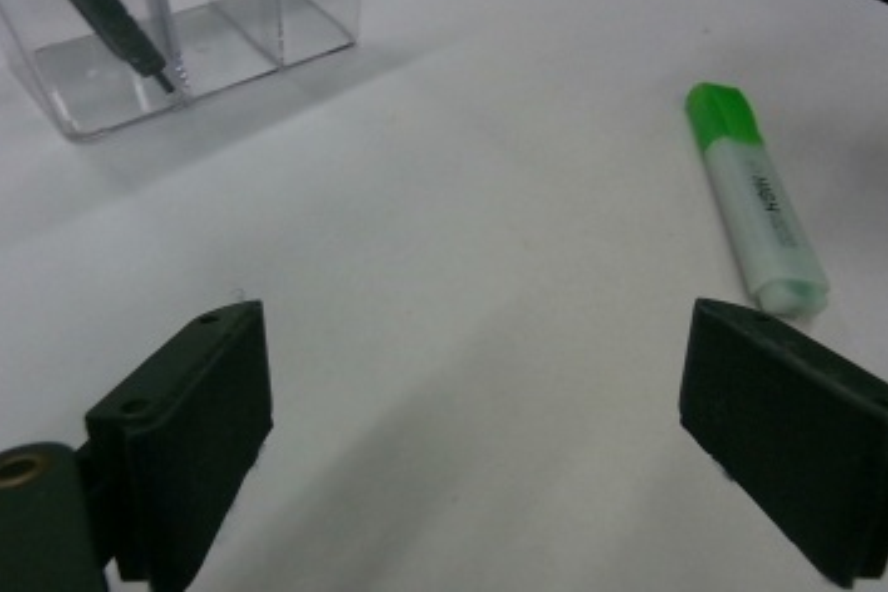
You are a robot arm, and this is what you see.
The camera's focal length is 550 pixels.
From this photo, how wide is the green highlighter?
(1) 4.9 centimeters
(2) 9.9 centimeters
(3) 2.4 centimeters
(4) 1.2 centimeters
3
